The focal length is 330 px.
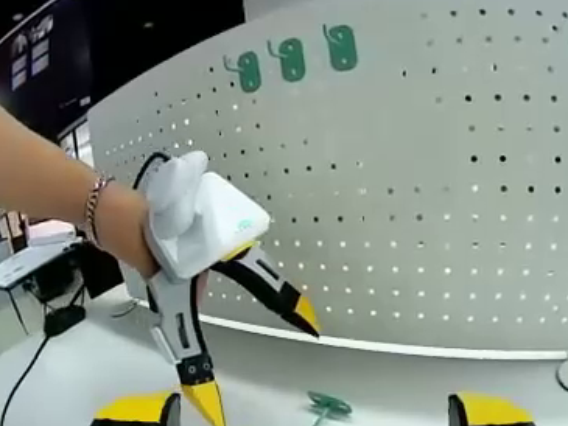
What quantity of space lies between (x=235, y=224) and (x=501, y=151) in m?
0.219

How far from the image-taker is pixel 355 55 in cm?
26.8

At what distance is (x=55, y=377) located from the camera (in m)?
0.350

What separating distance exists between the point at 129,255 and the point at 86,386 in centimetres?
25.1

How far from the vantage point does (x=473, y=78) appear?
223 millimetres

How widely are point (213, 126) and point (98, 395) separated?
0.355 metres

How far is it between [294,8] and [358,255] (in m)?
0.258

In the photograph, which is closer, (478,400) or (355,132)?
(478,400)

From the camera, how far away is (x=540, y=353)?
0.787ft

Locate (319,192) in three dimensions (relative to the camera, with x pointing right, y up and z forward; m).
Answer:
(0.035, 0.021, 0.323)

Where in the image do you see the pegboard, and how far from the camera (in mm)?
[445,171], 257 mm

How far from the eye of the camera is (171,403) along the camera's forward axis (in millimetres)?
92

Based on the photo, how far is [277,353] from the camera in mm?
366

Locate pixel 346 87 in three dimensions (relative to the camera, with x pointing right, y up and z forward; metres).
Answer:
(0.055, 0.115, 0.281)

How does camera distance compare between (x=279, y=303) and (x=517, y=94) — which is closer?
(x=517, y=94)

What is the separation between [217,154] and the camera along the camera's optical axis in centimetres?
37.5

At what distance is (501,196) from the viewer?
236 mm

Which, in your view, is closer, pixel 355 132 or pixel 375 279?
pixel 355 132
